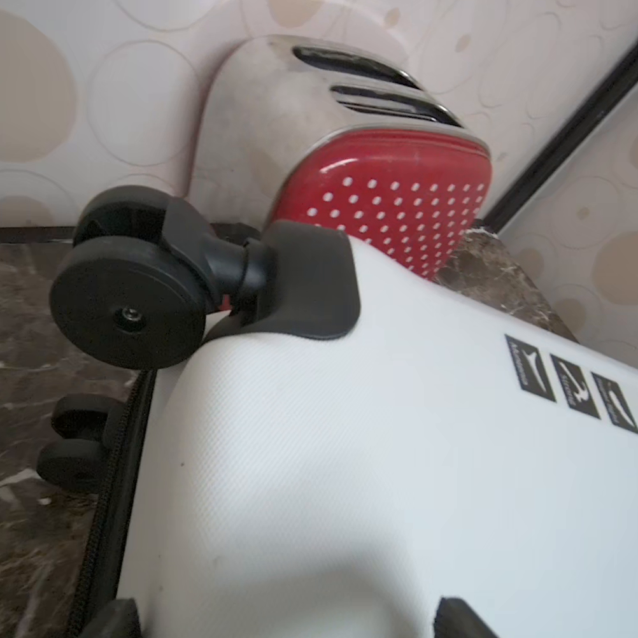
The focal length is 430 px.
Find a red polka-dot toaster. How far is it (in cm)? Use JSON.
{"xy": [326, 141], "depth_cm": 29.8}
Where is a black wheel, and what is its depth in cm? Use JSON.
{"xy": [153, 311], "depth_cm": 14.3}
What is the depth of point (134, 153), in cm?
40.8
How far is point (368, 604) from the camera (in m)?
0.098
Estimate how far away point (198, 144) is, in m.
0.397
